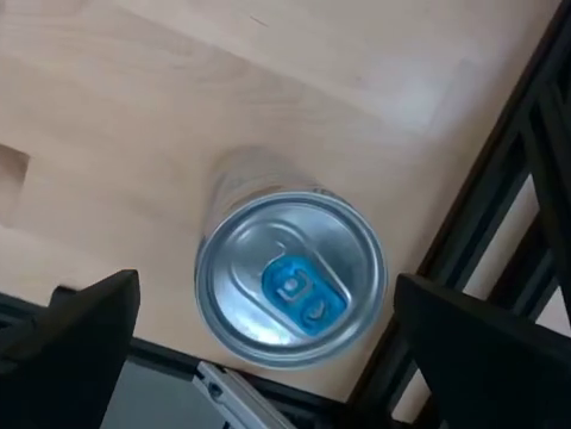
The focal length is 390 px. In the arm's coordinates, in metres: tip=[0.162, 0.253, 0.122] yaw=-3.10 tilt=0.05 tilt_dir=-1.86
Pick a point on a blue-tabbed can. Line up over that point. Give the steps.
Blue-tabbed can: at (290, 280)
Where the gripper would land: (269, 281)
Error right in the image ≈ 0.005 m
Error up in the image ≈ 0.003 m
Image right, in the arm's axes = (cos(yaw), sin(yaw)) = (cos(-3.10), sin(-3.10)) = (-0.999, -0.042)
Image up, in the arm's axes = (-sin(yaw), cos(yaw)) = (0.042, -0.999)
Move = error right × image right + error up × image up = 0.005 × (-0.999, -0.042) + 0.003 × (0.042, -0.999) = (-0.005, -0.003) m
Target = tip + move = (0.162, 0.253) + (-0.005, -0.003) = (0.157, 0.250) m
Length of the move = √((-0.005)² + (-0.003)²) = 0.006 m
Lined up already (within 0.02 m)? 0.006 < 0.02, so yes
